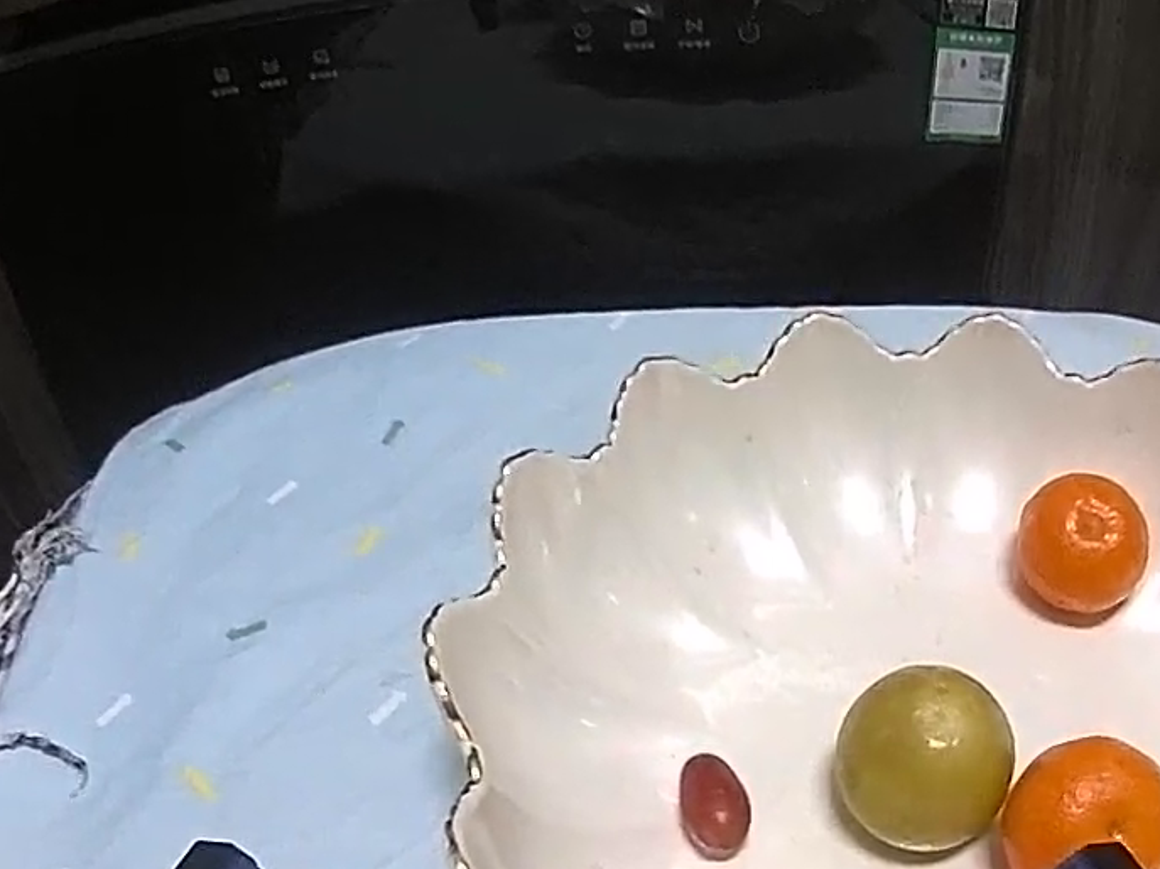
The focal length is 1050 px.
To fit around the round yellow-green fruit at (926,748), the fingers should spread 46 mm.
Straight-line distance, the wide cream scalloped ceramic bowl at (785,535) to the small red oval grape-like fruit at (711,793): 103 mm.
